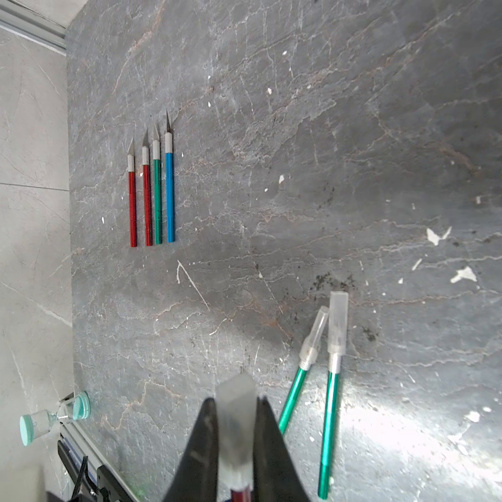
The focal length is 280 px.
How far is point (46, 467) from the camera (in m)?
0.62
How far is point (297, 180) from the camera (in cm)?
21.8
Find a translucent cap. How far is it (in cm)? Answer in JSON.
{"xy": [308, 356], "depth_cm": 20.6}
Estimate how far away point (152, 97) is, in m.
0.34
